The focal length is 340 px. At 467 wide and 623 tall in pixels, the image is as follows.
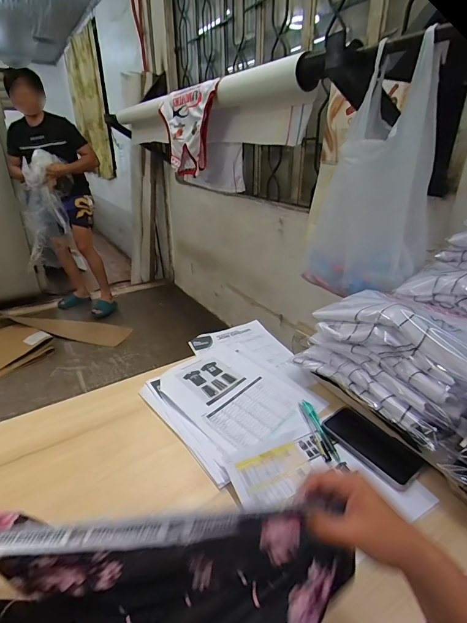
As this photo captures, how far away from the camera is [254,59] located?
1759 mm

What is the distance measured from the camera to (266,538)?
0.330m

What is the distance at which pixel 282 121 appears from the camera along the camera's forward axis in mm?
1064

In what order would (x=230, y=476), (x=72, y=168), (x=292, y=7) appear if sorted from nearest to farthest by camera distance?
(x=230, y=476) < (x=292, y=7) < (x=72, y=168)

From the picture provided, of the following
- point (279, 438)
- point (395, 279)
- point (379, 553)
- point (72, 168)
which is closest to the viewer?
point (379, 553)

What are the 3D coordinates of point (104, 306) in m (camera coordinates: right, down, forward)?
(-1.018, -0.041, 2.701)

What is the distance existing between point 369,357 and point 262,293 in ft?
4.530

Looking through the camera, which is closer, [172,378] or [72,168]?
[172,378]

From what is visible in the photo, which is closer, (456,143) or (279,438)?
(279,438)

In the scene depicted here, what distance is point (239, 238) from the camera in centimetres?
200.4

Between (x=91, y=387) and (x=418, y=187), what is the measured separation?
1.776 meters

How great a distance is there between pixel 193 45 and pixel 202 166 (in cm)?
142.1

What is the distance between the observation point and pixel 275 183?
5.941ft

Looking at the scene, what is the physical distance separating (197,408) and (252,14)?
195.3cm

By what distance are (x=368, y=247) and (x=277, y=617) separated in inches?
27.39

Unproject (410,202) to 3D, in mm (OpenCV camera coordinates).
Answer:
(371, -227, 715)

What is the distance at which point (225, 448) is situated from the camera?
60.3 cm

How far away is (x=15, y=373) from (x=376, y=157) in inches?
80.55

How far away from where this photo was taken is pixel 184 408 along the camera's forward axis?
2.183 ft

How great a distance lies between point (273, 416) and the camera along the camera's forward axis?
2.187 ft

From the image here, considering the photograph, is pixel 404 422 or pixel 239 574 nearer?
pixel 239 574

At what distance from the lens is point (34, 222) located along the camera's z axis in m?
2.348

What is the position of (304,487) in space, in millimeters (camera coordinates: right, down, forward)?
(67, 166, 323)
